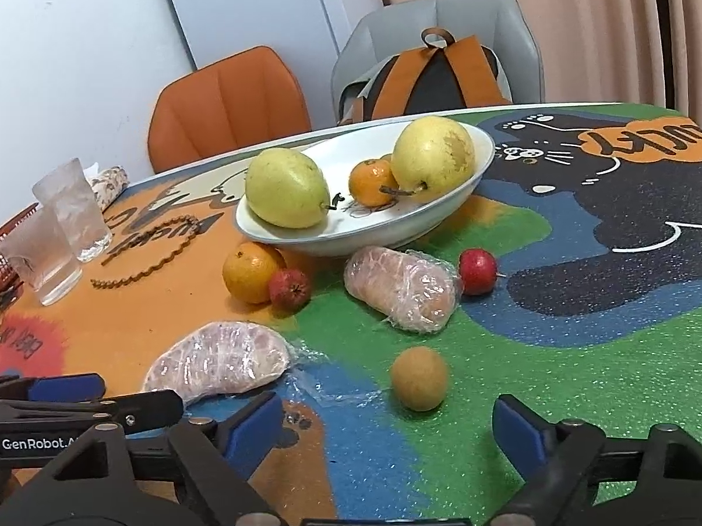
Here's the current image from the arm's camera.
Does the small tan round fruit measure wider than 4.9 centimetres across? Write 1 for yes and 0 for no. 0
How far does the white bowl lie from the point of view of this shot? A rough figure will do. Say it as you would aloud. Twenty-seven centimetres
Nearer to camera: the small orange, or the small tan round fruit? The small tan round fruit
